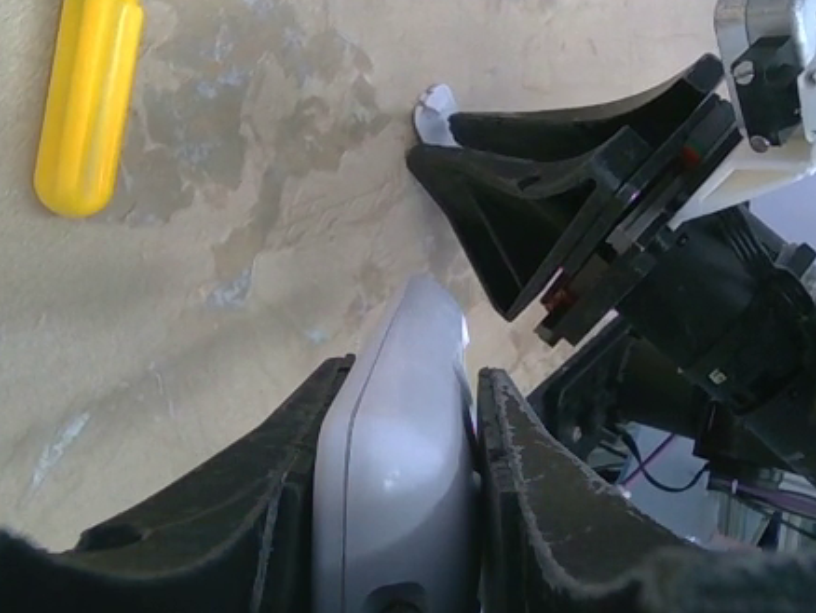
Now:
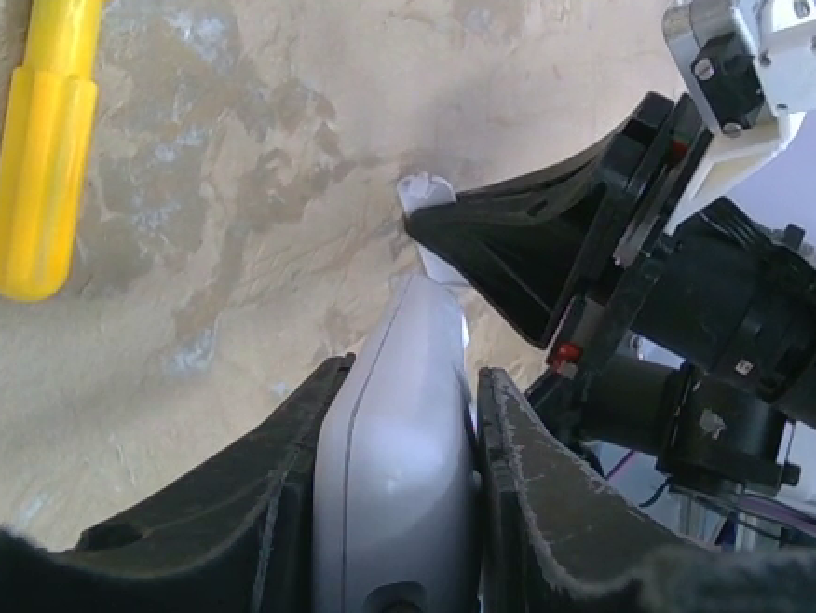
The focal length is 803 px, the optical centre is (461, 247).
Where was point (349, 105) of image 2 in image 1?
[385, 60]
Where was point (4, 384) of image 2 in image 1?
[51, 301]
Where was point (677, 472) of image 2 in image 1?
[713, 460]
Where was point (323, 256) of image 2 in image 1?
[358, 207]
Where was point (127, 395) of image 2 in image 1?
[167, 326]
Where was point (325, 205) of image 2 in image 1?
[361, 157]
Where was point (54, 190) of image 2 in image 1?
[102, 108]
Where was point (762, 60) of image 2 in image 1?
moved
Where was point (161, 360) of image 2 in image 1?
[200, 294]
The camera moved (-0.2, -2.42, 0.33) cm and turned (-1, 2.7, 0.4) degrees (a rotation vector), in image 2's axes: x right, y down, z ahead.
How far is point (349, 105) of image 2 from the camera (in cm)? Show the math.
In image 1: (385, 60)
Lens distortion: small
Corrected for the turn = (385, 60) rotated by (1, -2.7, -0.4) degrees = (345, 45)
Parallax in y = 45 - 105 = -60 px
Pixels from centre = 45 - 247 = -202 px
Depth = (focal length · move down - pixels from centre · move ahead) / parallax = (803 · (-2.42) - (-202) · 0.33) / (-60) = (-1943.26 - (-66.66)) / (-60) = -1876.6 / (-60) = 31.3 cm
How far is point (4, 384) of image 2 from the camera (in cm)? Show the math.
In image 1: (51, 301)
Lens distortion: small
Corrected for the turn = (51, 301) rotated by (1, -2.7, -0.4) degrees = (3, 291)
Parallax in y = 291 - 384 = -93 px
Pixels from centre = 291 - 247 = 44 px
Depth = (focal length · move down - pixels from centre · move ahead) / parallax = (803 · (-2.42) - 44 · 0.33) / (-93) = (-1943.26 - 14.52) / (-93) = -1957.78 / (-93) = 21.1 cm
